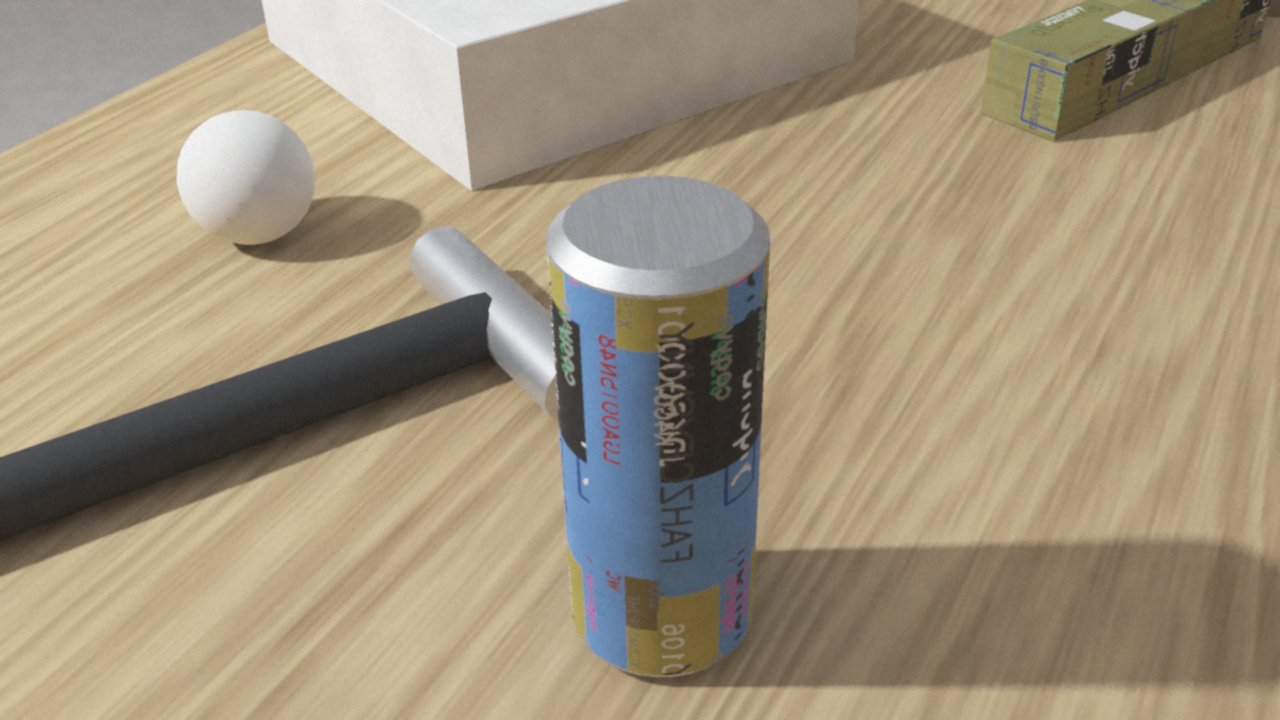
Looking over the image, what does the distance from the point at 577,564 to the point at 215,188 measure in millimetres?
266

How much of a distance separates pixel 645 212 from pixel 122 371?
0.887ft

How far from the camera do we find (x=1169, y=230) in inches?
22.00

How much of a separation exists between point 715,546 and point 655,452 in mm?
39

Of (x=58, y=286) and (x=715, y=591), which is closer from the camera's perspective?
(x=715, y=591)

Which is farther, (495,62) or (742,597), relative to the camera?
(495,62)

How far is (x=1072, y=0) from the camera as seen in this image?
0.784 m

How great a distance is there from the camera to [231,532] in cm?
41.4

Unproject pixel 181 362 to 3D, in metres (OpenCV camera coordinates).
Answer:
(-0.175, 0.001, 0.492)

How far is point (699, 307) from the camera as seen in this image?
0.288 metres

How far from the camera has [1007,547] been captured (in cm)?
40.3

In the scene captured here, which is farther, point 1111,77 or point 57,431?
point 1111,77

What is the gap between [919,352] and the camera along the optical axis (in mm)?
488

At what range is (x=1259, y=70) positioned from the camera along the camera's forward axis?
0.695m

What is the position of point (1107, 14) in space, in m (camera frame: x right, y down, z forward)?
(0.238, -0.176, 0.656)

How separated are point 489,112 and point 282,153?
98 millimetres

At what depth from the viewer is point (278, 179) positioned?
0.532m
